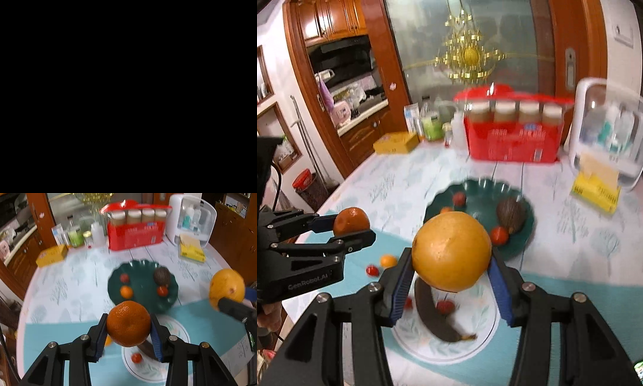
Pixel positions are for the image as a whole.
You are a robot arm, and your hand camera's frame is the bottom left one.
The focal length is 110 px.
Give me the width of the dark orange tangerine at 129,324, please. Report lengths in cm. about 4.2 cm
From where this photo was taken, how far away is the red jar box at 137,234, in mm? about 455 mm
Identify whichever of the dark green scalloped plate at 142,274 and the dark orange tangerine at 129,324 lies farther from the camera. the dark green scalloped plate
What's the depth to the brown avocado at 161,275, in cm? about 35.0 cm
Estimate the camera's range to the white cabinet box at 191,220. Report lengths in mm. about 460 mm
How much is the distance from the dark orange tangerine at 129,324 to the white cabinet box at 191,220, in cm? about 65.9 cm
